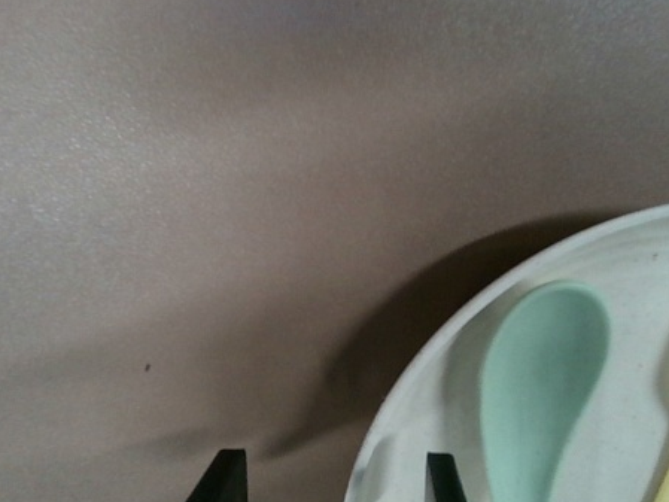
Q: How much distance separates the camera from the spot at x=401, y=82 (cm)? Digits only.
A: 15.2
Q: Estimate how far from the lens the spot at x=3, y=67 is. (in cm) Digits only.
A: 14.3
Q: Of the spot at x=560, y=6 and the spot at x=653, y=367, which sits deeper in the scene?
A: spot at x=653, y=367
Q: Can you tell how far the spot at x=228, y=338 is from the camera (cm)? Digits only.
A: 16.4
Q: The spot at x=584, y=195 from the spot at x=3, y=67, distance (cm)? Digits only.
A: 15.4
Q: what depth is the spot at x=350, y=24 at
(in cm) Digits only.
A: 14.8
